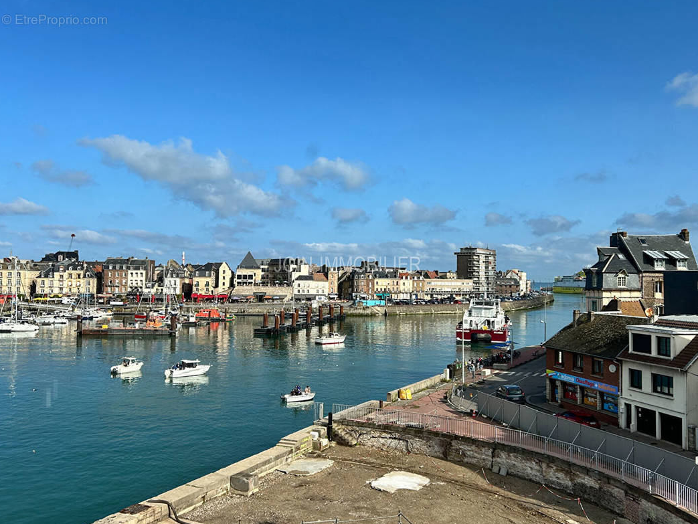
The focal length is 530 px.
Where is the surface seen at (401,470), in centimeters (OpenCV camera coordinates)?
(278, 1113, 2799)

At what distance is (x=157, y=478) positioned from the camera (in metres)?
30.0

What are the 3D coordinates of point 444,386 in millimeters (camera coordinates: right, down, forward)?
(8095, 10555, 44537)

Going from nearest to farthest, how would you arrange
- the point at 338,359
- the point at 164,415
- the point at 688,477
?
the point at 688,477, the point at 164,415, the point at 338,359

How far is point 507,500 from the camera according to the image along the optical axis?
24.3 meters

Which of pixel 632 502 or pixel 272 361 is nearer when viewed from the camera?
pixel 632 502

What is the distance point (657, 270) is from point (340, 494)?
1624 inches

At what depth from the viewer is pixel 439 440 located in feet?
97.7

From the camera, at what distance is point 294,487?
25578 millimetres

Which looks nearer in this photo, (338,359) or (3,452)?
(3,452)

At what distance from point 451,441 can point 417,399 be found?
964cm

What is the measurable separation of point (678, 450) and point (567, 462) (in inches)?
240

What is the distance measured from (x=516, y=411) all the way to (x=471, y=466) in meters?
4.62

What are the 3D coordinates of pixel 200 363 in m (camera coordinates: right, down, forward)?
(-19.58, 13.35, 69.25)

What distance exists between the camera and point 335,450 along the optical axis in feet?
103

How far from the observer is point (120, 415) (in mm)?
43065

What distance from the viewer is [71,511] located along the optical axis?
26.0 metres

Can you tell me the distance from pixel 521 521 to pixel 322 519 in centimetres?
836

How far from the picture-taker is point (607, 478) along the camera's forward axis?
23.3 m

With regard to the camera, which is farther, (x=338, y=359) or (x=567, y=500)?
(x=338, y=359)

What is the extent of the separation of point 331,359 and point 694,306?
44818mm

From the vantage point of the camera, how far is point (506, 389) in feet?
128

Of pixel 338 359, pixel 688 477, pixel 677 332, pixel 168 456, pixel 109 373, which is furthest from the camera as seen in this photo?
pixel 338 359
